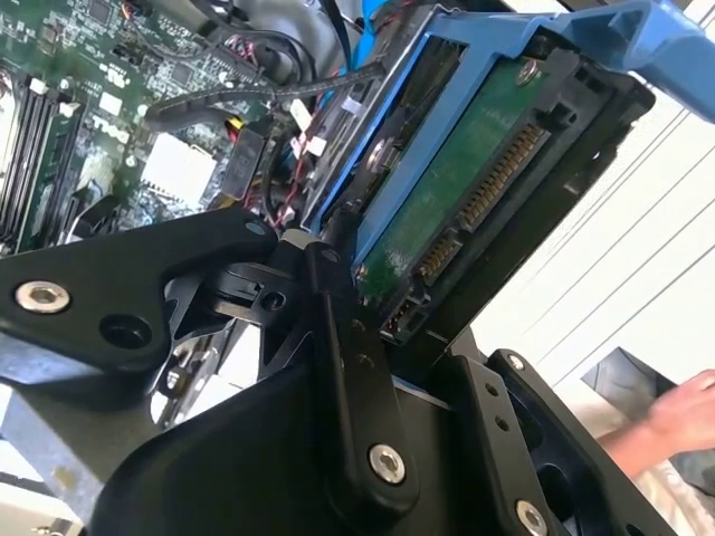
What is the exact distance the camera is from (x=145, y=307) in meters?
0.072

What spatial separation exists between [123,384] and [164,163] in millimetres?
303

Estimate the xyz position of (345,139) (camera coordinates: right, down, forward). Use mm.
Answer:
(-5, -63, 221)

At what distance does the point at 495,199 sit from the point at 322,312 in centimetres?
4.4

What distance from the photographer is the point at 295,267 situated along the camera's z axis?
0.113 m

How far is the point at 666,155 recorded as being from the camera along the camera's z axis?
348 mm

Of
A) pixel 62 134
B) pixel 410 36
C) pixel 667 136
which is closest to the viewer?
pixel 410 36

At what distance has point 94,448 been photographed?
0.061 meters

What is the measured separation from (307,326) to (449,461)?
0.039m

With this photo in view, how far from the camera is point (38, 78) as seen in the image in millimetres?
302

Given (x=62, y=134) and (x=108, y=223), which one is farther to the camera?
(x=108, y=223)

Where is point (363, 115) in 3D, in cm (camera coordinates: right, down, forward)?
(0.4, -7.0, 20.6)

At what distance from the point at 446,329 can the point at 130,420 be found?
0.233 feet

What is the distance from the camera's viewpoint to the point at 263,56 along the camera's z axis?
0.299 m

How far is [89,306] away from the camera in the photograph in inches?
2.65

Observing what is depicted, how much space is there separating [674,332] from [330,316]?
640mm

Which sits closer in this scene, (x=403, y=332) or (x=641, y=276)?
(x=403, y=332)

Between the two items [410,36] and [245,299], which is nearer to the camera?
[245,299]

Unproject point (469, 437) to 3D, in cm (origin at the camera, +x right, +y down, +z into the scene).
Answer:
(2.2, 3.3, 8.6)

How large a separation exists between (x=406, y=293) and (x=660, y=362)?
0.656m

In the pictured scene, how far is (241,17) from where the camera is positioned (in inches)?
11.33

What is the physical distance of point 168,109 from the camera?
0.166m

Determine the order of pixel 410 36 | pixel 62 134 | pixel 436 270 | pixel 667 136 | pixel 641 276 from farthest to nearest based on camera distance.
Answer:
pixel 641 276, pixel 667 136, pixel 62 134, pixel 410 36, pixel 436 270
